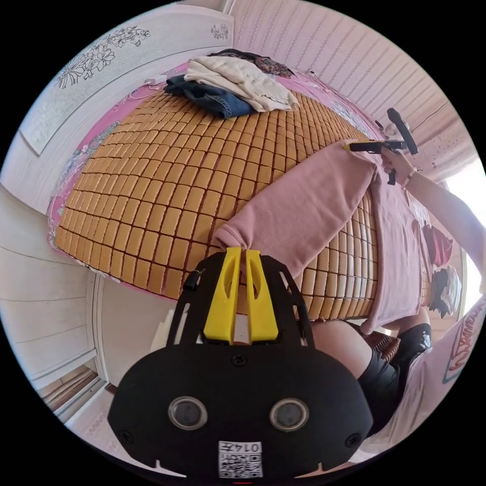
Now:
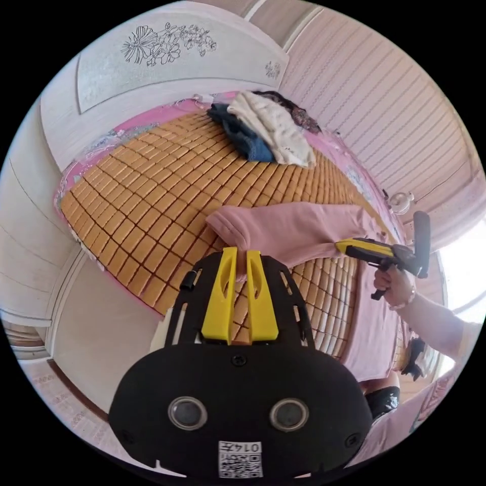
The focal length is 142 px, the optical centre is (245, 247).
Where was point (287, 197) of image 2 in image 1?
[279, 144]
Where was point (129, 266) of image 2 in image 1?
[141, 268]
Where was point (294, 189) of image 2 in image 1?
[284, 134]
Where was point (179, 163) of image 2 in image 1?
[153, 147]
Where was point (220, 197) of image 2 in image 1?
[208, 164]
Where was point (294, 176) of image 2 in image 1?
[280, 122]
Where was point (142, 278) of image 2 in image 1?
[157, 274]
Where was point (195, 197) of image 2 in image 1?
[182, 173]
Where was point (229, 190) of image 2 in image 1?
[215, 154]
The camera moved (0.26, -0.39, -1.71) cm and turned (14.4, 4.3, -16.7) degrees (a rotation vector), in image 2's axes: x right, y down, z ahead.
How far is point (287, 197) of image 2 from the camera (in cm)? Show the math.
Same point in image 1: (279, 144)
Lens distortion: too large to triangulate
Estimated depth ≈ 30.9 cm
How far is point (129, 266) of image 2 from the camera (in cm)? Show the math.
Same point in image 1: (141, 268)
Lens distortion: too large to triangulate
Estimated depth ≈ 15.9 cm
